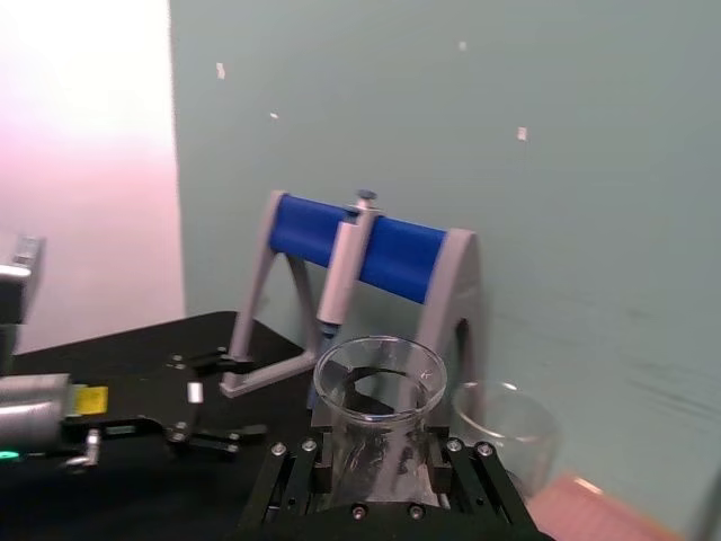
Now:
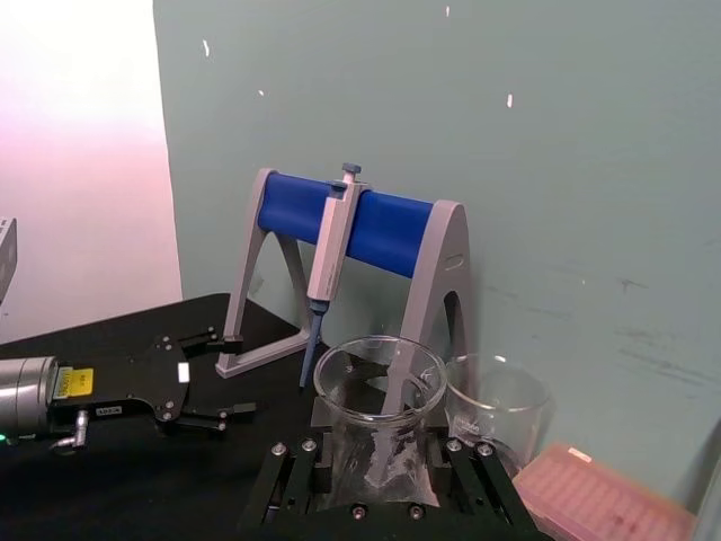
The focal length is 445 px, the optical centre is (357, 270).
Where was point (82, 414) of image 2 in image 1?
[94, 432]
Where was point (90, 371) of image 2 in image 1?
[104, 389]
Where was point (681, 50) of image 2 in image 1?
[690, 93]
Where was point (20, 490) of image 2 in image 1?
[23, 509]
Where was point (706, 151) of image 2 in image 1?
[716, 190]
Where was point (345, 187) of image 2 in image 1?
[359, 213]
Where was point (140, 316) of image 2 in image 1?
[144, 332]
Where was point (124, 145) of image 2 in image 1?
[135, 162]
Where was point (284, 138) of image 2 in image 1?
[295, 160]
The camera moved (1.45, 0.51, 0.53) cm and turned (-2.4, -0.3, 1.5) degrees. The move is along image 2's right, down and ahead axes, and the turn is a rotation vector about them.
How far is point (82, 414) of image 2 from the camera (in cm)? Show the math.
Same point in image 1: (94, 432)
Lens distortion: small
Without the rotation = (94, 432) rotated by (2.4, 0.3, -1.5) degrees = (105, 417)
Parallax in x = 105 - 82 = 23 px
Pixels from centre = 105 - 357 = -252 px
Depth = (focal length * move right - pixels from centre * move ahead) / parallax = (445 * 1.45 - (-252) * 0.53) / 23 = (645.25 - (-133.56)) / 23 = 778.81 / 23 = 33.9 cm
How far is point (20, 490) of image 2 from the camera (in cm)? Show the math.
Same point in image 1: (23, 509)
Lens distortion: small
Without the rotation = (23, 509) rotated by (2.4, 0.3, -1.5) degrees = (40, 493)
Parallax in x = 40 - 20 = 20 px
Pixels from centre = 40 - 357 = -317 px
Depth = (focal length * move right - pixels from centre * move ahead) / parallax = (445 * 1.45 - (-317) * 0.53) / 20 = (645.25 - (-168.01)) / 20 = 813.26 / 20 = 40.7 cm
